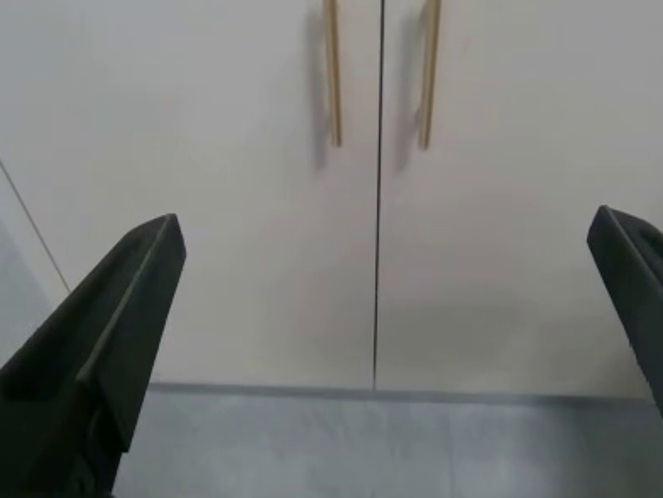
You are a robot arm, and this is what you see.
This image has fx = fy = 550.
The distance from the camera to the spot at pixel (471, 188) is 0.576 m.
The cabinet doors at (520, 197) are at a depth of 0.578 m.
Seen from the camera, the spot at pixel (254, 337) lies at a depth of 0.805 m.
The Euclidean distance from the cabinet doors at (520, 197) to the spot at pixel (110, 46) measures 0.421 m.
The spot at pixel (288, 365) lies at a distance from the spot at pixel (557, 265) of about 0.423 m.
The picture puts the spot at pixel (102, 19) at a depth of 0.473 m.
Of the spot at pixel (288, 365) and the spot at pixel (557, 265), the one with the larger depth is the spot at pixel (288, 365).
